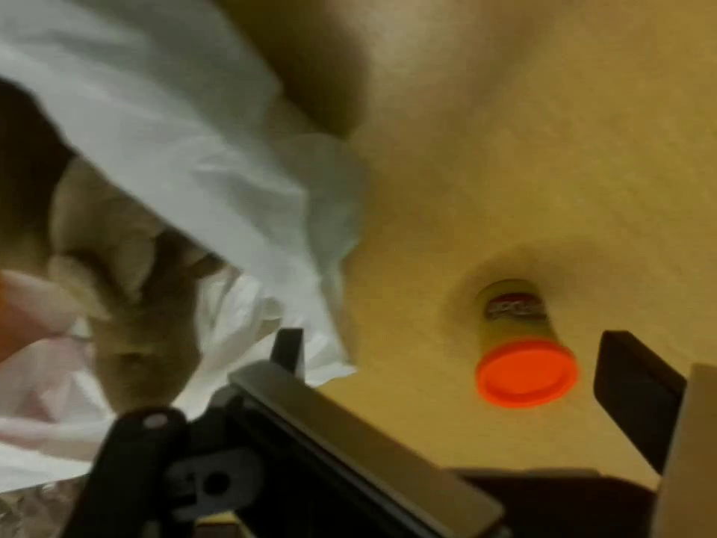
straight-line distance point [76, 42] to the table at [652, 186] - 25 centimetres
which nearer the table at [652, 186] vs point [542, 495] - point [542, 495]
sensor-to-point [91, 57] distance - 13 centimetres
